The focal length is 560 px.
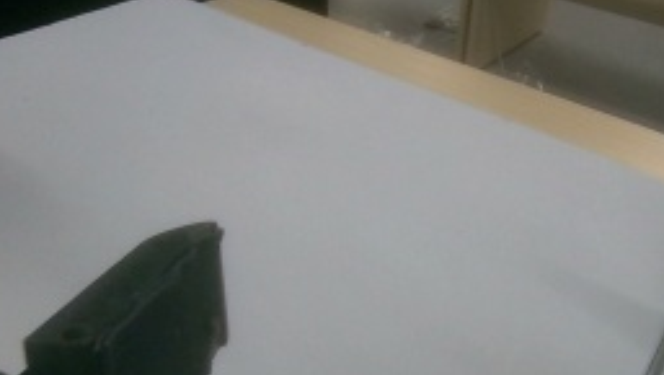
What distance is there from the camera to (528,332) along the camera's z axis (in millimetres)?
248

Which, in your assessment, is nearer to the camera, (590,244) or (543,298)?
(543,298)

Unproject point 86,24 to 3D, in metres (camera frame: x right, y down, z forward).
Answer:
(-0.217, -0.145, 0.538)

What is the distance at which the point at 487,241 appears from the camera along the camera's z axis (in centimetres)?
29.8

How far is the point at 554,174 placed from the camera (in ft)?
1.131

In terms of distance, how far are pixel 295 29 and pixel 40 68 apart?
226 millimetres

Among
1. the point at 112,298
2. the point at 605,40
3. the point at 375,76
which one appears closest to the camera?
the point at 112,298

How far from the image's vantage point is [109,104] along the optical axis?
424 mm

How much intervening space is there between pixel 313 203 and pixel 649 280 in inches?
7.35

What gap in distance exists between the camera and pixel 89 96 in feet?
1.421

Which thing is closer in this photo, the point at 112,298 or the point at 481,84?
the point at 112,298

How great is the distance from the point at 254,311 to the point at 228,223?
0.067 meters

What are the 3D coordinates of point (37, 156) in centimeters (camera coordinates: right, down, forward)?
(-18.1, -1.9, 37.2)

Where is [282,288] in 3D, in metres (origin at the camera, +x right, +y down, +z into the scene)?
(-0.023, 0.049, 0.277)

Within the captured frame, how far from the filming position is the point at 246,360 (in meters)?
0.244

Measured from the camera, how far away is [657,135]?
16.15 inches

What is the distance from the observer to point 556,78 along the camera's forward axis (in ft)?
6.013

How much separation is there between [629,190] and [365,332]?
19.6 cm

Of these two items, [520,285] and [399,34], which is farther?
[399,34]

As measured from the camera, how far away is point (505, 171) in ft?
1.142

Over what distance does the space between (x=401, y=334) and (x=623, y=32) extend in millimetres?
2289

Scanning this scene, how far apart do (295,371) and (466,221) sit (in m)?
0.131

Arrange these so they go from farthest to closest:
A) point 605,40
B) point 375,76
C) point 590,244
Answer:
point 605,40 → point 375,76 → point 590,244
